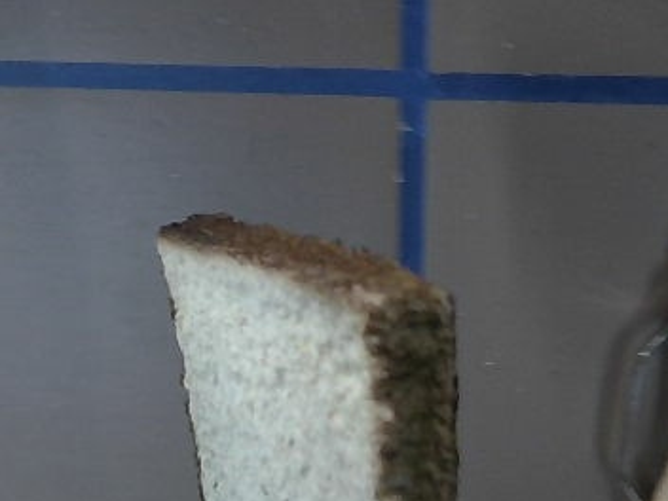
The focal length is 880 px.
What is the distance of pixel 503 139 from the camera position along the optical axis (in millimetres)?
327

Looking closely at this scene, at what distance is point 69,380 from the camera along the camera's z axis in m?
0.392

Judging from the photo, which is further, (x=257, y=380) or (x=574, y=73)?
(x=574, y=73)

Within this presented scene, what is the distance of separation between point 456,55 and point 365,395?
7.72 inches

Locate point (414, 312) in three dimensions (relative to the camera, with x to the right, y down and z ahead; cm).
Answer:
(1.4, 1.1, 15.3)

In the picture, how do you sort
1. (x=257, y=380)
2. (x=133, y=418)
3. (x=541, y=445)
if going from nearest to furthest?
(x=257, y=380) < (x=541, y=445) < (x=133, y=418)

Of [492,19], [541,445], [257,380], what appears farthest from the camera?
[541,445]

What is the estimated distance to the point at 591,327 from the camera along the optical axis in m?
0.345

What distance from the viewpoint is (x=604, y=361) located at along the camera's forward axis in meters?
0.348

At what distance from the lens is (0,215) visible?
37.0 centimetres

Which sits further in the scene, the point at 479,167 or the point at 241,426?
the point at 479,167

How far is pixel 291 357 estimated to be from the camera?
0.166m

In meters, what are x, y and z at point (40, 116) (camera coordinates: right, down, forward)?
(-0.117, -0.054, 0.353)

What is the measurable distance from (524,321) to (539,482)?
0.243ft

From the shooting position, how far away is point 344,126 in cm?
33.5

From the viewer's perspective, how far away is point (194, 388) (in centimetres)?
19.2

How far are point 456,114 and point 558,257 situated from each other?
0.221 ft

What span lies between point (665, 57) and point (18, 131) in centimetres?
24.8

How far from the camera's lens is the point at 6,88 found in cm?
35.2

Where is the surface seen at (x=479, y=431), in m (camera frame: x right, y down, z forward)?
(0.060, 0.076, 0.367)

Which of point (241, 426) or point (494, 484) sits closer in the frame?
point (241, 426)

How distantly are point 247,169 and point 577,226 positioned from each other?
12.8cm

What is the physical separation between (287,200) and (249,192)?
0.015 m
